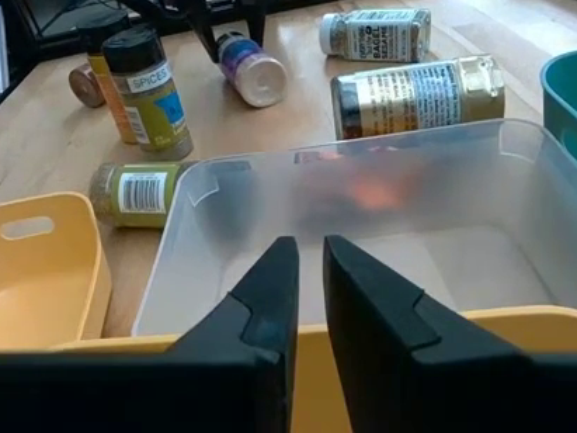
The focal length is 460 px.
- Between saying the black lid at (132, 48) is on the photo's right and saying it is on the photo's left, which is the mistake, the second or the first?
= the first
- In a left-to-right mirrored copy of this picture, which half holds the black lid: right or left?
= right
